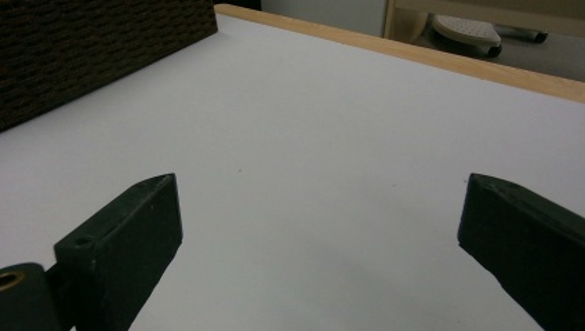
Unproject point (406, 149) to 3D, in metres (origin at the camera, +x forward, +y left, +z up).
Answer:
(0.286, -0.110, 0.016)

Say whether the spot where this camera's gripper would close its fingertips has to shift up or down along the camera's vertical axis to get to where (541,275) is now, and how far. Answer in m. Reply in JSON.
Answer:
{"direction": "down", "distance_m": 0.018}

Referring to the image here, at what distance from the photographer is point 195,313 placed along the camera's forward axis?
19.1cm

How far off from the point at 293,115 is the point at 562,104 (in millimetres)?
292

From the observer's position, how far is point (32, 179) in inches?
11.30

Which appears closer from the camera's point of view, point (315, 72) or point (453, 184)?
point (453, 184)

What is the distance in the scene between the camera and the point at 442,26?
59.95 inches

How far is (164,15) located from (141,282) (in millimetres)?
465

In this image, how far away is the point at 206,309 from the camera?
0.632 ft

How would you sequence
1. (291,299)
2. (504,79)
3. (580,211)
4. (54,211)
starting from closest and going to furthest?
(291,299)
(580,211)
(54,211)
(504,79)

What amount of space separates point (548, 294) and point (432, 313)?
0.421ft

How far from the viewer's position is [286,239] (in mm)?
225

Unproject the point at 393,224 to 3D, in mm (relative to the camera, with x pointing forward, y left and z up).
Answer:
(230, -79, -44)

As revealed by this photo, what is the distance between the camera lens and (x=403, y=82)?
0.371 metres

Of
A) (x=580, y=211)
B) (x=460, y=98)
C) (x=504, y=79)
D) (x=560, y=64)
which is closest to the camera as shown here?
(x=580, y=211)

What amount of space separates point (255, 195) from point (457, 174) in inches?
6.96

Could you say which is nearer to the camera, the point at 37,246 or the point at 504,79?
the point at 37,246

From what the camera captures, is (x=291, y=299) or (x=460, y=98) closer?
(x=291, y=299)

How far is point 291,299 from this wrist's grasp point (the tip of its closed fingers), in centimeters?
11.3

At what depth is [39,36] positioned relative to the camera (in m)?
0.338

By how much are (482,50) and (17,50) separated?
1804mm

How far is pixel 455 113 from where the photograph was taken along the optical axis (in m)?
0.321

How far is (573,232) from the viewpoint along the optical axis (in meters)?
0.066

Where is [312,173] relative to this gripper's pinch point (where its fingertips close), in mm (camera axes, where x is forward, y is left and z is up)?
(160, -10, 2)

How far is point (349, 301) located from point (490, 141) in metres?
0.214

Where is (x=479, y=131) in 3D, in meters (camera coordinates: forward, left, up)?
(0.299, -0.189, 0.035)

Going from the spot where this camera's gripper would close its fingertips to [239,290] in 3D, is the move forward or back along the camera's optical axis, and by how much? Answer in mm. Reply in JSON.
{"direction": "forward", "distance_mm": 88}
